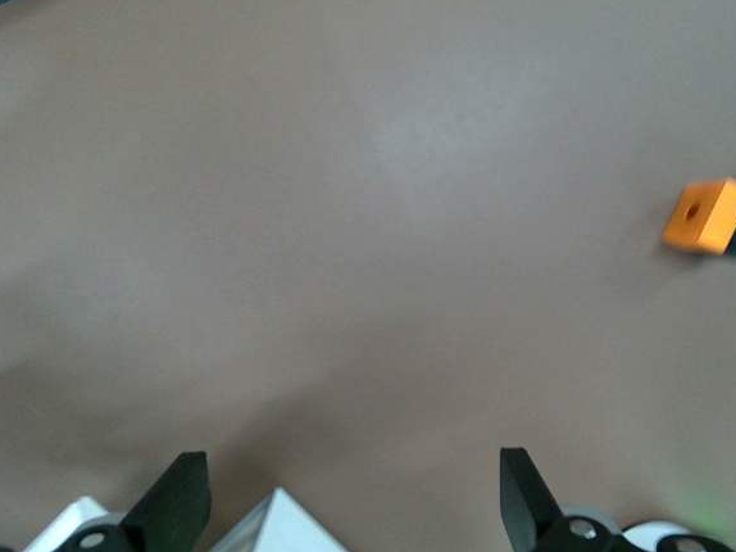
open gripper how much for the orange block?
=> Approximately 7.6 cm
